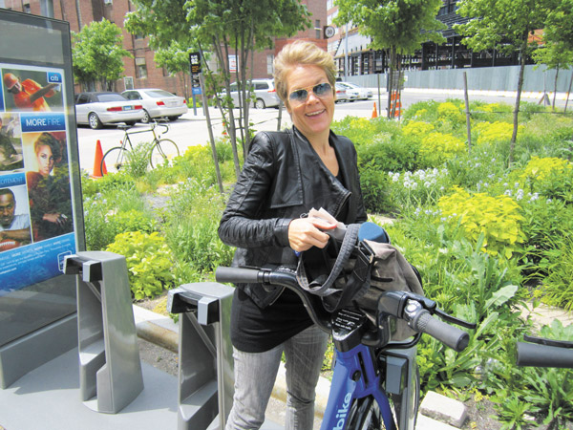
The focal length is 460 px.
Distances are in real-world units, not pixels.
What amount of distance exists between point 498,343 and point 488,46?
7.51 m

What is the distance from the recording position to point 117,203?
230 inches

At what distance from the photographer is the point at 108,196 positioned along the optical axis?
6.27 metres

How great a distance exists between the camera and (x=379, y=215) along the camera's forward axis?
5730 millimetres

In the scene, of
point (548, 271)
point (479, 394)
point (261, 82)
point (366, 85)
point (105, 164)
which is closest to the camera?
point (479, 394)

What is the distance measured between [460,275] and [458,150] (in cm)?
514

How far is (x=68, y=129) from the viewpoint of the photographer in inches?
124

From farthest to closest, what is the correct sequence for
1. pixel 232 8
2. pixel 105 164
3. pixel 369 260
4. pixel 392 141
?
pixel 105 164 > pixel 392 141 > pixel 232 8 > pixel 369 260

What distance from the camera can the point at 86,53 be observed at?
89.6 ft

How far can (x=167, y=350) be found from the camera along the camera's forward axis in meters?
3.48

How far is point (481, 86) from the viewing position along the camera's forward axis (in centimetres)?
3656

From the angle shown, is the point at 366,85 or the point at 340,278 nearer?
the point at 340,278

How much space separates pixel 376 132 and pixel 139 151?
4909 mm

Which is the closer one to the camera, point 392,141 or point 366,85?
point 392,141

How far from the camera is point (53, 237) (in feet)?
10.5

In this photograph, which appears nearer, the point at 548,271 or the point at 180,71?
the point at 548,271

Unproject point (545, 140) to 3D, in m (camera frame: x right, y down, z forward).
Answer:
(4.66, -1.33, 8.27)

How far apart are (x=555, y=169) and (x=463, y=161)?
4.64 ft

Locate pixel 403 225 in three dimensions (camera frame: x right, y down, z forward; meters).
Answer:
(1.11, 0.10, 4.36)

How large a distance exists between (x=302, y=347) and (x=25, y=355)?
226cm

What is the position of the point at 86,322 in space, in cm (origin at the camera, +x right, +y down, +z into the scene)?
(-121, 65, 279)

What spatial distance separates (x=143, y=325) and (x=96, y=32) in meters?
28.3

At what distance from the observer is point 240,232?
1.53 metres
